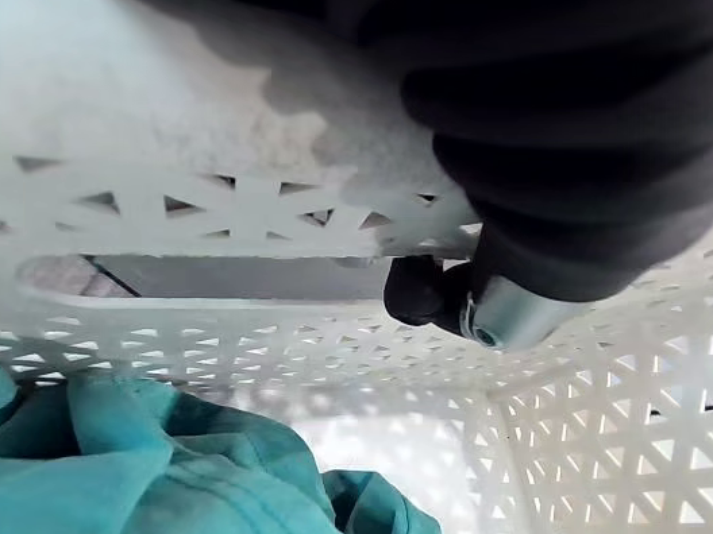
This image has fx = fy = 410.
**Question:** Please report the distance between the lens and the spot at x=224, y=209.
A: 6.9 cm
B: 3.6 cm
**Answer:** A

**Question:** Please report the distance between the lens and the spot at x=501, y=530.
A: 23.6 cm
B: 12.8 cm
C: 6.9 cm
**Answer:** A

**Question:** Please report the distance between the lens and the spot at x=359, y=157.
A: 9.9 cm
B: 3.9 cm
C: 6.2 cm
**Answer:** C

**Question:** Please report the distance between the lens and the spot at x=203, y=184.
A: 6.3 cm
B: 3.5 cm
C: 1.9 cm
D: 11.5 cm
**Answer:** A

